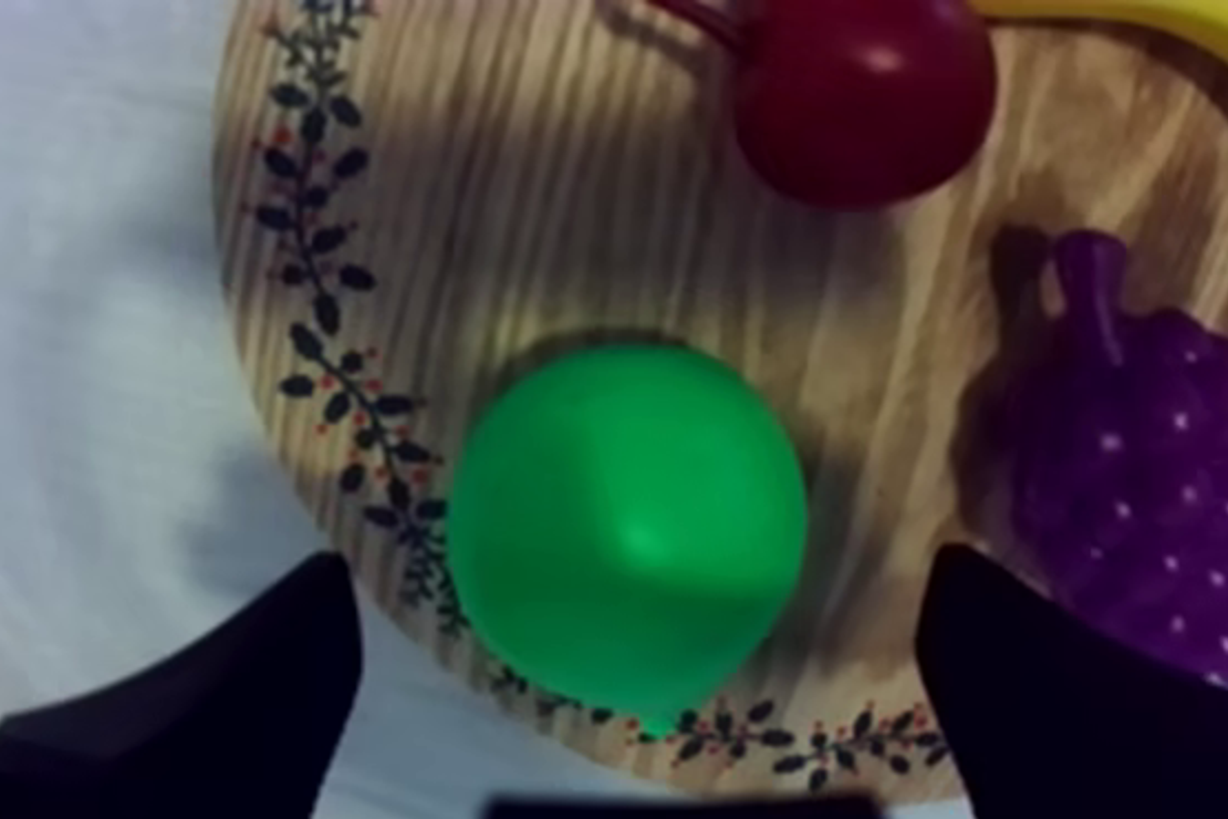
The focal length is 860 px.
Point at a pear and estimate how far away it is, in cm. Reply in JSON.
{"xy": [631, 532], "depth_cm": 13.6}
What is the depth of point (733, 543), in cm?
14.1
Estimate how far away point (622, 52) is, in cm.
16.3
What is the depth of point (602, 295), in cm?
18.0
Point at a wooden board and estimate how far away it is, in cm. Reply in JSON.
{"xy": [463, 242], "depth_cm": 17.2}
